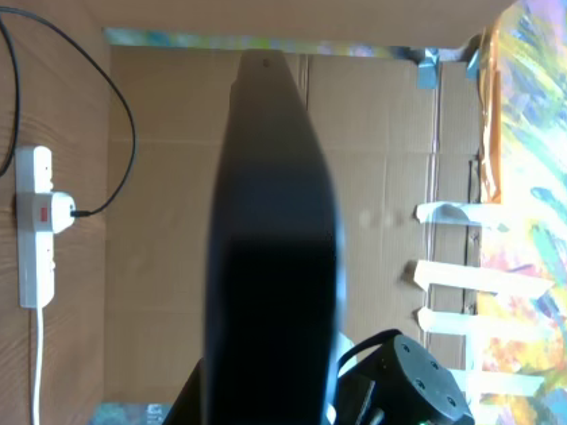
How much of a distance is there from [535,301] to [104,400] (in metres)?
1.04

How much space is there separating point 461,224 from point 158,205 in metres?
0.70

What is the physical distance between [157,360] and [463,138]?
2.842 feet

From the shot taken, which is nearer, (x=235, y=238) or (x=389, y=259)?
(x=235, y=238)

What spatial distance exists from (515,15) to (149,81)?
0.84 m

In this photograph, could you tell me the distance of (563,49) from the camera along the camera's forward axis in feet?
3.59

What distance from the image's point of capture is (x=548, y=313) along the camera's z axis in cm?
111.2

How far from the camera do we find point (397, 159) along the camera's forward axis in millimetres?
1037

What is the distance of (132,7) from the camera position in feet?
2.62

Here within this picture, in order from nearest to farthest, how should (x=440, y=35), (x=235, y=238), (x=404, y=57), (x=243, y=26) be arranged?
(x=235, y=238) < (x=243, y=26) < (x=440, y=35) < (x=404, y=57)

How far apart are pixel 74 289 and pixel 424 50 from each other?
89.3 cm

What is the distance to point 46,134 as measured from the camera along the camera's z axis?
587 millimetres

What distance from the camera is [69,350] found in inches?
27.67

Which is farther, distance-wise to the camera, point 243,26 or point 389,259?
point 389,259

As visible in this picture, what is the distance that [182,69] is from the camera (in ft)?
3.15

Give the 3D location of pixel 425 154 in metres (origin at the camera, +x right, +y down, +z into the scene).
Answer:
(0.320, -0.132, 1.047)

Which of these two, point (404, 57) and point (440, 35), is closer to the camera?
point (440, 35)

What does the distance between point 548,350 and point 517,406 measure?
0.16 m

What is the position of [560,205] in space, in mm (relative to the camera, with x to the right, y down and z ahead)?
(646, -15, 1105)

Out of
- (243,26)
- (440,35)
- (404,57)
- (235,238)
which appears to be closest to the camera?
(235,238)

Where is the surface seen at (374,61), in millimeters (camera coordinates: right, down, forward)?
(201, -339, 1022)

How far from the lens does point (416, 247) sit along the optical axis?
3.452 feet

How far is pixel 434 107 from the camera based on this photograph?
1046 mm
